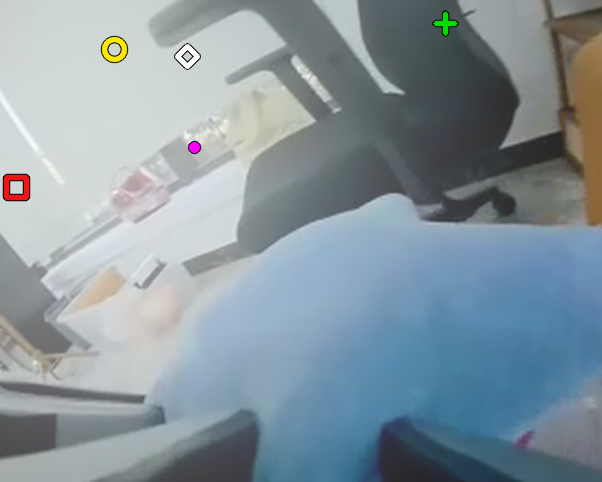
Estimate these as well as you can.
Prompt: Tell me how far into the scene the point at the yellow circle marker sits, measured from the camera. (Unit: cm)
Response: 125 cm

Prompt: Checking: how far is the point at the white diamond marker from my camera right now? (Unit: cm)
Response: 122 cm

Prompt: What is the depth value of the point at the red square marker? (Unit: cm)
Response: 190 cm

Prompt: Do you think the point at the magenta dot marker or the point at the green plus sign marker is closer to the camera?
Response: the point at the green plus sign marker

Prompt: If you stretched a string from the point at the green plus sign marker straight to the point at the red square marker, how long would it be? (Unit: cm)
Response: 259 cm

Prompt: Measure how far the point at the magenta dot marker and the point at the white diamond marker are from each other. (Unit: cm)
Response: 43 cm

